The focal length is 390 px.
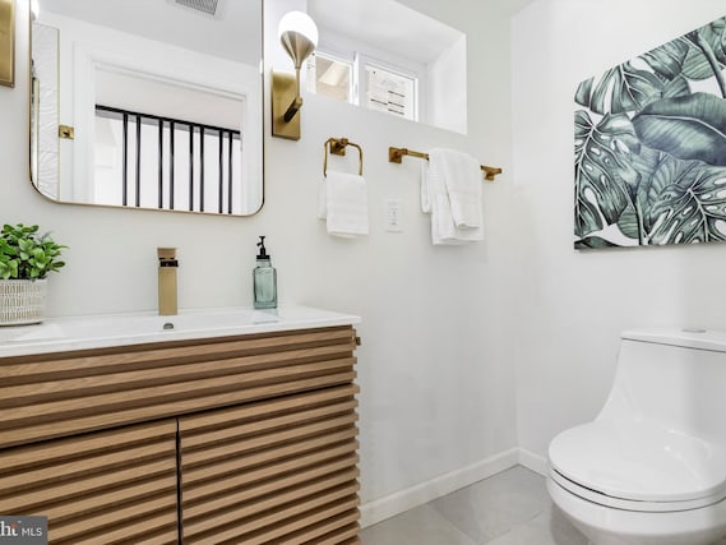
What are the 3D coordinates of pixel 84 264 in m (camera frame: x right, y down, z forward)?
(-0.78, -0.02, 1.11)

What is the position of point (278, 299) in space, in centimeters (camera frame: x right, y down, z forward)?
(-30, 9, 139)

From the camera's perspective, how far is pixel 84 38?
1123 millimetres

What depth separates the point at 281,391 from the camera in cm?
97

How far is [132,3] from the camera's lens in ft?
3.89

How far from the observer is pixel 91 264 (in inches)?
44.0

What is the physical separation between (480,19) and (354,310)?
5.21 feet

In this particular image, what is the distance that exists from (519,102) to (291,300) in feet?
5.13

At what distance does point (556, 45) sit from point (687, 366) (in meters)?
1.49

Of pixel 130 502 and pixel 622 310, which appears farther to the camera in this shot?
pixel 622 310

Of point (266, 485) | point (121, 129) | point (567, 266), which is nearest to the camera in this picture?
point (266, 485)

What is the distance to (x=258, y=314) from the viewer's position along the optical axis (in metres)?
1.19

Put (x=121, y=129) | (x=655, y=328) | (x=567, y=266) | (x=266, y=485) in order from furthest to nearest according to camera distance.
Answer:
(x=567, y=266) → (x=655, y=328) → (x=121, y=129) → (x=266, y=485)

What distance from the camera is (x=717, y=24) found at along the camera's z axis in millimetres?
1309

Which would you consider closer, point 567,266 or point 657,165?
point 657,165

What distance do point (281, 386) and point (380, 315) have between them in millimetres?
706

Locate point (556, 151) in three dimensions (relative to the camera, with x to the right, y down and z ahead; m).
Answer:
(0.91, -0.57, 1.83)

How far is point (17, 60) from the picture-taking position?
1044 millimetres

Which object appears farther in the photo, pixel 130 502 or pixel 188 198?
pixel 188 198

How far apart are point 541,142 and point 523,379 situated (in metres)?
1.19

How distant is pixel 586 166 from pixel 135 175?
5.69 ft

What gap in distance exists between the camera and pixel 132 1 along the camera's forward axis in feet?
3.89

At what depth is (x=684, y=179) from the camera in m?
1.38
